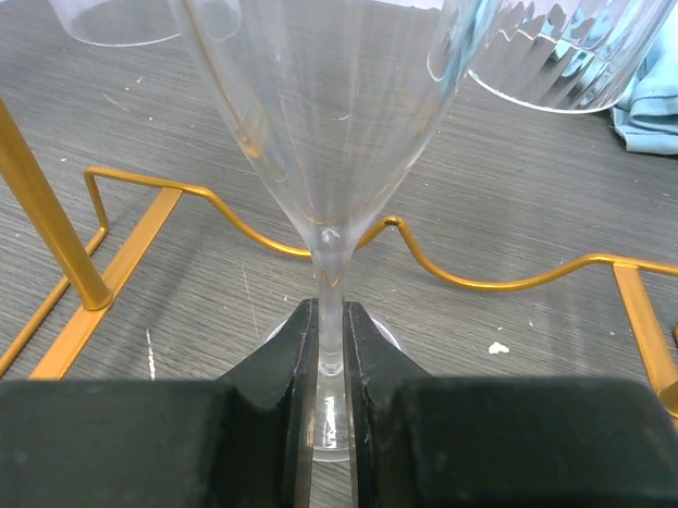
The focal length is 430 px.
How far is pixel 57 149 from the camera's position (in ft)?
1.028

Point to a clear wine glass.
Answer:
(321, 102)

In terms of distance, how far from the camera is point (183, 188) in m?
0.224

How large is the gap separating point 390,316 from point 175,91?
28.2cm

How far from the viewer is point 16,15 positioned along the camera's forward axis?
1.498ft

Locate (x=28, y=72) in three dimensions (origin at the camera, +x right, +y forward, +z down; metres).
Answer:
(-0.280, 0.382, -0.164)

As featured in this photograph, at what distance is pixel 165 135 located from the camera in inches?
13.01

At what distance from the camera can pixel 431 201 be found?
0.296 metres

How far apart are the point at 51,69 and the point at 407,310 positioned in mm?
392

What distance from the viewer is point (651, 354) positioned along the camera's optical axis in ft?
0.572

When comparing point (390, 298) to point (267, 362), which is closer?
point (267, 362)

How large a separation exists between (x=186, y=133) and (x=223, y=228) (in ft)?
0.368

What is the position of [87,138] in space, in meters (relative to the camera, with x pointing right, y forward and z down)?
(-0.192, 0.323, -0.088)

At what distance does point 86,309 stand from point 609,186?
1.132 feet

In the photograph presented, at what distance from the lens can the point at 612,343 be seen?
9.03 inches

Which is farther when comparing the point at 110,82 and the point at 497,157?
the point at 110,82

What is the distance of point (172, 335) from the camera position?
0.720 ft

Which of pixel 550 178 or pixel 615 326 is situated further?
pixel 550 178
